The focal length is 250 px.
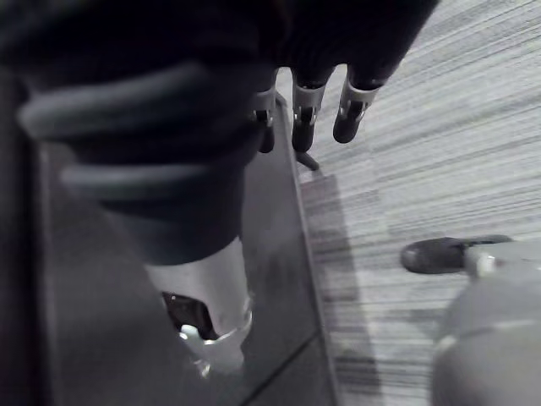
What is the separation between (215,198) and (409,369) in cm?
64.3

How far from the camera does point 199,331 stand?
6.9cm

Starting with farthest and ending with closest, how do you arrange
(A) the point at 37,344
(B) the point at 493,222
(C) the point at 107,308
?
(B) the point at 493,222
(C) the point at 107,308
(A) the point at 37,344

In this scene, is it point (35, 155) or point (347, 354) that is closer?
point (35, 155)

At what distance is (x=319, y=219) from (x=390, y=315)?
26.0cm

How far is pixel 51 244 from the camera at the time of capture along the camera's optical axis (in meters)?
0.136

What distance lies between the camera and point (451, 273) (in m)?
0.500

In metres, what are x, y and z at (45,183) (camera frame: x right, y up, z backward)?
(-0.119, 0.017, -0.139)

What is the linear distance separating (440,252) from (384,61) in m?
0.541

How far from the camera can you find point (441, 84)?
0.533 m

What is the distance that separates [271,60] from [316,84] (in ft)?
0.171

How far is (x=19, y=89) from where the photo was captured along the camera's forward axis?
0.136 meters

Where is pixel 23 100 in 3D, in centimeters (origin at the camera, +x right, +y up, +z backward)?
(-13.1, 6.2, -13.7)

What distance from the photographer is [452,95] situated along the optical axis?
52.2 cm

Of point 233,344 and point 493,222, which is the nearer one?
point 233,344

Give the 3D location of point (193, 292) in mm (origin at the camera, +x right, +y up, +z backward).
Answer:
(-18, -20, -64)

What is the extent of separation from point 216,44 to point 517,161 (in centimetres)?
63.9

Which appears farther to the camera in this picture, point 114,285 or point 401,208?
point 401,208

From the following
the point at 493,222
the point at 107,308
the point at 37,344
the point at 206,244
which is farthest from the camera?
the point at 493,222

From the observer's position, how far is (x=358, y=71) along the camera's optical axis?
92 mm

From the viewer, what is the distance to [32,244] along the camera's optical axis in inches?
5.05

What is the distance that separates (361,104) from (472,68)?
57.8 cm

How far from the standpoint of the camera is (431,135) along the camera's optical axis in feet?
1.757
